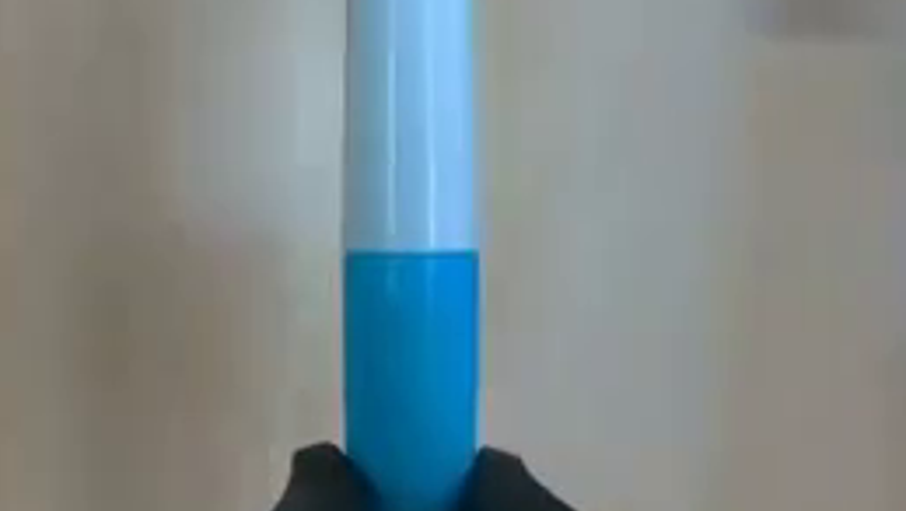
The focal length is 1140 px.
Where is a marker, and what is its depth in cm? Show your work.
Position in the image: (411, 50)
Endpoints: (348, 164), (473, 164)
Size in the image = 473 − 348 = 125 px
Real size ≈ 1.1 cm
Distance = focal length × real size / size in the image = 1140 × 1.1 / 125 = 10.0 cm
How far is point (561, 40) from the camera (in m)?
0.212
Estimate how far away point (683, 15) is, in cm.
21.8
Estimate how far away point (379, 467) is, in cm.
9.8
